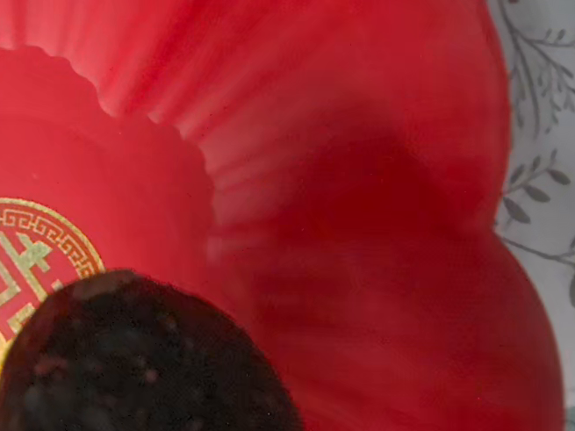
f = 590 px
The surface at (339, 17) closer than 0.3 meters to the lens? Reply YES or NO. YES
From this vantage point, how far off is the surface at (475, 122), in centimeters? Roughly 13.4 centimeters from the viewpoint.
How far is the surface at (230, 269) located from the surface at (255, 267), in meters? ~0.007 meters
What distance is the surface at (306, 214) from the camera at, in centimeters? It's roughly 15.9 centimeters from the lens.
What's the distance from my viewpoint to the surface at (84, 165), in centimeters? The surface at (84, 165) sits about 15.5 centimeters away.
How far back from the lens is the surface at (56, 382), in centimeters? Roughly 6.6 centimeters.
